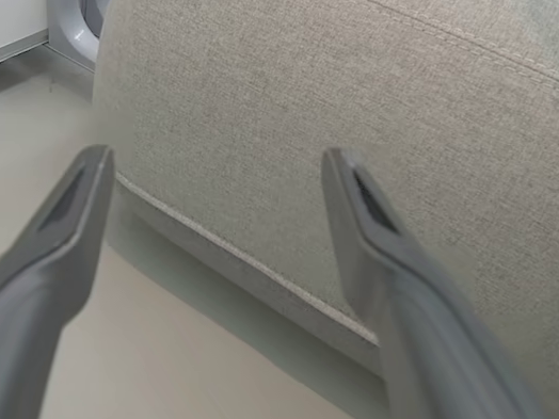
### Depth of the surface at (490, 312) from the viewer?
337 mm

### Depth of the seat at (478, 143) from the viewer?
291 mm

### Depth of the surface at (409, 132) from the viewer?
299 mm

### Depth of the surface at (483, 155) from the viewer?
293 mm

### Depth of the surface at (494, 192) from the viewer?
298 mm

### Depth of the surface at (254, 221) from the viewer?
379 mm

